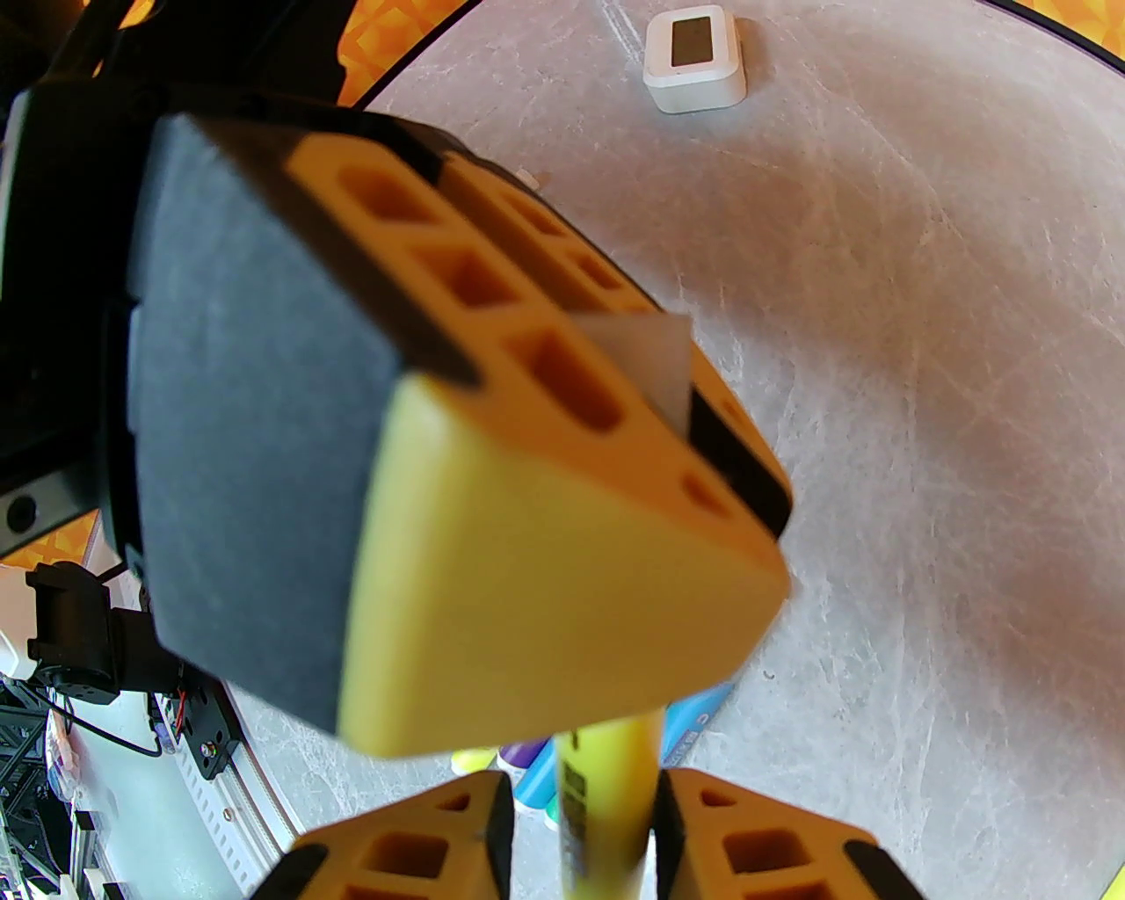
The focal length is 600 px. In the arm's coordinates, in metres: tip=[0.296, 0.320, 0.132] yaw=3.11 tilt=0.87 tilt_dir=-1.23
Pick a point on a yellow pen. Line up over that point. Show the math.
Yellow pen: at (612, 790)
Where the gripper would land: (582, 776)
Gap right in the image ≈ 0.009 m
Gap up in the image ≈ 0.000 m
Image right, in the arm's axes = (cos(yaw), sin(yaw)) = (cos(3.11), sin(3.11)) = (-1.000, 0.032)
Image up, in the arm's axes = (-sin(yaw), cos(yaw)) = (-0.032, -1.000)
Move = gap right × image right + gap up × image up = 0.009 × (-1.000, 0.032) + 0.000 × (-0.032, -1.000) = (-0.009, 0.000) m
Target = tip + move = (0.296, 0.320) + (-0.009, 0.000) = (0.287, 0.320) m
Length of the move = √((-0.009)² + 0.000²) = 0.009 m
Lined up already (within 0.02 m)? 0.009 < 0.02, so yes
